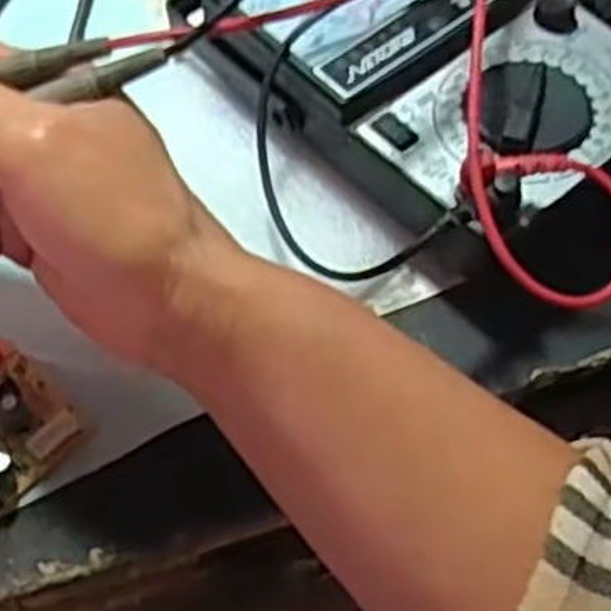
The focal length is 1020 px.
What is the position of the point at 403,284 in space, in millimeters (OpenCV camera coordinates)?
(37, -8, 388)

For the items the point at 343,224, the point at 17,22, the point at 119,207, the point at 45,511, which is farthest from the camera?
the point at 17,22

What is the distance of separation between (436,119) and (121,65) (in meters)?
0.132

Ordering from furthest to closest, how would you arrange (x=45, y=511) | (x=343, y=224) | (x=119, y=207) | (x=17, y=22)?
(x=17, y=22) > (x=343, y=224) > (x=45, y=511) > (x=119, y=207)

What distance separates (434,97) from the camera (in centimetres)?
37.7

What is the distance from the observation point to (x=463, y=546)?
0.285m

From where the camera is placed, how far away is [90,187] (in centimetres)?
27.4

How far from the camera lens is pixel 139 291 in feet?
0.930

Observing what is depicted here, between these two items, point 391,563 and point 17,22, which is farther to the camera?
point 17,22

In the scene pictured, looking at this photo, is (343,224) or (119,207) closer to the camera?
(119,207)

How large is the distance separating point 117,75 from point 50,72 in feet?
0.069

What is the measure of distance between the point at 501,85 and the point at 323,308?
134 mm

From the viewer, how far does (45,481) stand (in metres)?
0.348

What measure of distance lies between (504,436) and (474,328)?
3.30 inches

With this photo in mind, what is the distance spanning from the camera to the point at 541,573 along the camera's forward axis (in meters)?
0.278

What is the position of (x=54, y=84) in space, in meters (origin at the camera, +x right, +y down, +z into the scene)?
(-0.073, -0.064, 0.291)

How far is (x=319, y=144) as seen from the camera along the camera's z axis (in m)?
0.396

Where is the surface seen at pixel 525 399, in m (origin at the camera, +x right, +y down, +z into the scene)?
(0.078, 0.033, 0.372)

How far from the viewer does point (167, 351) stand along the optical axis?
297 mm

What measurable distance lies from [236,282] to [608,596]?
12.8 centimetres

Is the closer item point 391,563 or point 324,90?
point 391,563

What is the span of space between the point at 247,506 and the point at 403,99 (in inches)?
6.17

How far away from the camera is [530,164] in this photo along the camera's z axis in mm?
339
